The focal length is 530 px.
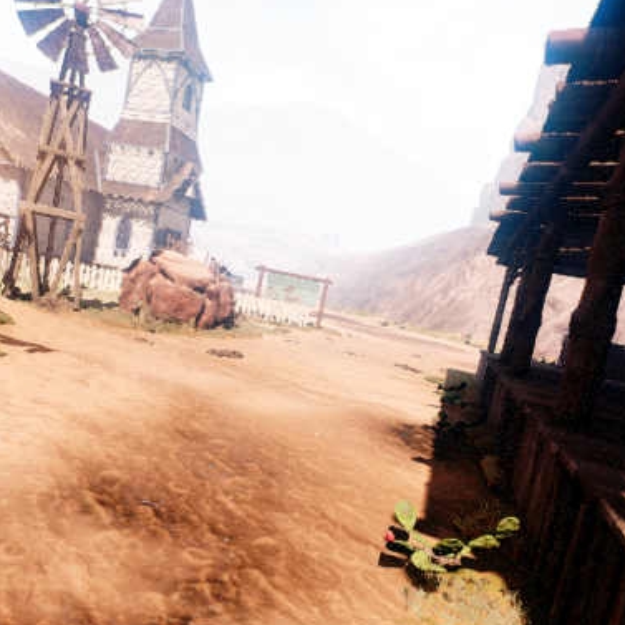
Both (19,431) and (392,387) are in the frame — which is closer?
(19,431)

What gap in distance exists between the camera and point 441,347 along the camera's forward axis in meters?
30.0

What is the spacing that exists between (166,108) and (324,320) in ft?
51.2

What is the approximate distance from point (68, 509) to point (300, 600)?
161 cm

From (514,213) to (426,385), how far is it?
16.0 feet

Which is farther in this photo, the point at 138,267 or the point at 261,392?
the point at 138,267

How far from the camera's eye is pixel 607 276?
446 cm

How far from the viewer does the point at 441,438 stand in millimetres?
7420

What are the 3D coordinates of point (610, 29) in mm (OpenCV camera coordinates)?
(1862, -1761, 3578)

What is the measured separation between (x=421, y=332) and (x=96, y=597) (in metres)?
41.2

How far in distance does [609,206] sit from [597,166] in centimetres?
234

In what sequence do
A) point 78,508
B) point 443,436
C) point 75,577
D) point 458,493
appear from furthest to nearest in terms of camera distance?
point 443,436 > point 458,493 > point 78,508 > point 75,577

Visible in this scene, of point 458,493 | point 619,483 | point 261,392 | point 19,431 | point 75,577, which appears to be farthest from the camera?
point 261,392

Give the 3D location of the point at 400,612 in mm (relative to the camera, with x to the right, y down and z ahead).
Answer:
(485, 1678, 2857)

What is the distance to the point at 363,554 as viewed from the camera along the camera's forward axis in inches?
137

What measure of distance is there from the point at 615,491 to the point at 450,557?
1178mm

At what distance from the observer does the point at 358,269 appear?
75.8 meters

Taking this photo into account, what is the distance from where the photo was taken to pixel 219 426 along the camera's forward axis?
5790mm

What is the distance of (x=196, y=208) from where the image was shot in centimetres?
3495

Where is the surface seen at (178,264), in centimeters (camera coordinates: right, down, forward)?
(-396, -135, 1551)

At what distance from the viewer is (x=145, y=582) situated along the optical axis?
8.76ft

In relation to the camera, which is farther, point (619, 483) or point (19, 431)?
point (19, 431)

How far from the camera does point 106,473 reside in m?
3.93
